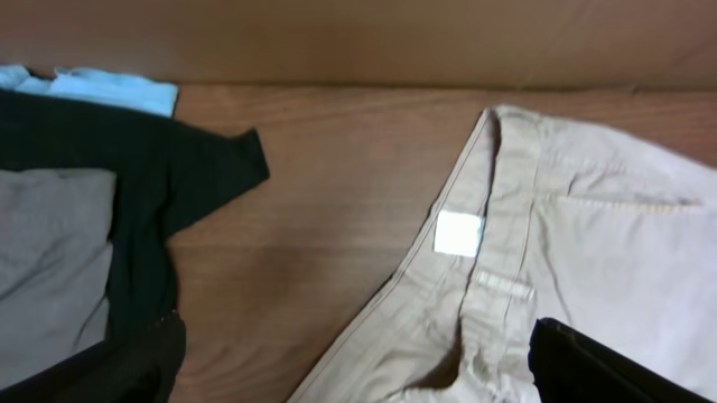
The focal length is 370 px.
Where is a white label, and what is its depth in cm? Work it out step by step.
Position in the image: (459, 225)
Edge pixels: (436, 230), (480, 237)
Size in pixels = sqrt((480 - 436)^2 + (237 - 230)^2) = 45 px
Physical size ≈ 4.3 cm
Distance from the camera = focal length * physical size / size in pixels = 370 * 4.3 / 45 = 35.4 cm
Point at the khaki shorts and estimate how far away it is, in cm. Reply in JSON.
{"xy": [596, 259], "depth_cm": 34.6}
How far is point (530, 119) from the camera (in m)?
0.37
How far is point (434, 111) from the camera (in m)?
0.38
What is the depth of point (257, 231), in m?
0.35
